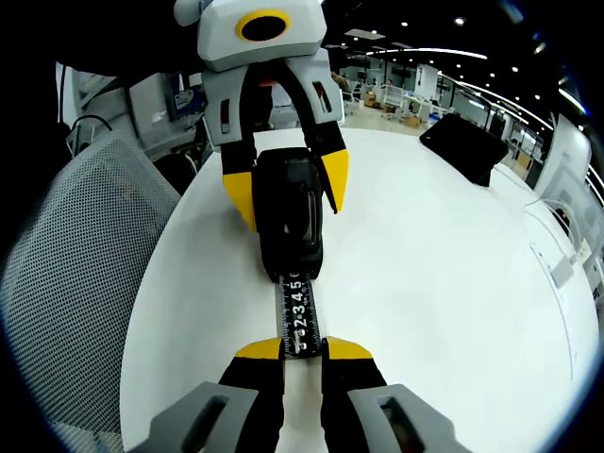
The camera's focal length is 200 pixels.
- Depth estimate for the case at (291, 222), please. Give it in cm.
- 12.7 centimetres
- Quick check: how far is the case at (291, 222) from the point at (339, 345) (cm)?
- 7.9 centimetres
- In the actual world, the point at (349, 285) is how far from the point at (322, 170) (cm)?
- 9.4 centimetres
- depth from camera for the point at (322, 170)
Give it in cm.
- 14.0 centimetres
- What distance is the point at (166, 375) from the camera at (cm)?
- 10.1 centimetres
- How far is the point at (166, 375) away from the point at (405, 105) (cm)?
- 462.6 centimetres
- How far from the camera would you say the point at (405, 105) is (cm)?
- 301.8 centimetres
